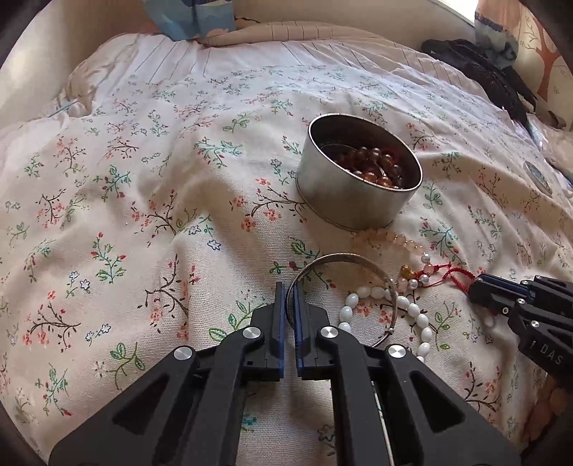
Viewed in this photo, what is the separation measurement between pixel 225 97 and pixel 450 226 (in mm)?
338

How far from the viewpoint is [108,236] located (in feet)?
0.498

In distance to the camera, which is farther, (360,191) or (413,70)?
(413,70)

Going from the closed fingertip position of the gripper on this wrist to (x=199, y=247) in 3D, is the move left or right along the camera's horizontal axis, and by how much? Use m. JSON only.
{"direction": "left", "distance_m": 0.053}

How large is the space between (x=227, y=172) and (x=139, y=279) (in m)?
0.104

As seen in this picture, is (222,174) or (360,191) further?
(222,174)

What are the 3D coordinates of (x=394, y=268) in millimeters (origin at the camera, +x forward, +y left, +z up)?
(142, -78, -25)

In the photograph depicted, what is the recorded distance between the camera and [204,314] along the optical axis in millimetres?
101

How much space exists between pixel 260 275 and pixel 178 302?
0.054 metres

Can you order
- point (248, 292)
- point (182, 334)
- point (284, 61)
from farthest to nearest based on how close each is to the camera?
point (284, 61) → point (248, 292) → point (182, 334)

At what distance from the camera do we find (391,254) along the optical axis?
0.149 m

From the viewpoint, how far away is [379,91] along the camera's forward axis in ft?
1.030

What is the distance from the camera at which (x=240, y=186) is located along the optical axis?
0.153 metres

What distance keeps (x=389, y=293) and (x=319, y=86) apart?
0.331 metres

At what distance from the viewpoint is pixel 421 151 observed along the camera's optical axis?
209 mm

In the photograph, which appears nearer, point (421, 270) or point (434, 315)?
point (434, 315)

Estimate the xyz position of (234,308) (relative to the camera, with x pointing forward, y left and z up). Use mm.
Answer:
(113, 27, -40)

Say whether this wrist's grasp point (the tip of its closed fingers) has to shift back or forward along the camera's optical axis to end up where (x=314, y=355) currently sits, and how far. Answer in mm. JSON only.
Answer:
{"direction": "back", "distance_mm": 63}

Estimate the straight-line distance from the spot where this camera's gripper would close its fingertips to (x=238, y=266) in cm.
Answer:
3.3

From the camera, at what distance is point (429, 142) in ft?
0.686

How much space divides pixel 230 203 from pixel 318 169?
65 mm

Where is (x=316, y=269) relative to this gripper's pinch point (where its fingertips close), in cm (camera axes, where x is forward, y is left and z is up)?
(0.4, -2.0, 1.2)

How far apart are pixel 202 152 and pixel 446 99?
22.67 inches

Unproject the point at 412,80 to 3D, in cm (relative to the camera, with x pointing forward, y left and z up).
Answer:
(41.3, -34.4, 41.2)

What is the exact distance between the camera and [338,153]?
0.189 m

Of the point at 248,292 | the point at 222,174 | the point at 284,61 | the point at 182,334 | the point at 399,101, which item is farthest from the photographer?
the point at 284,61

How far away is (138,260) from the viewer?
0.478 ft
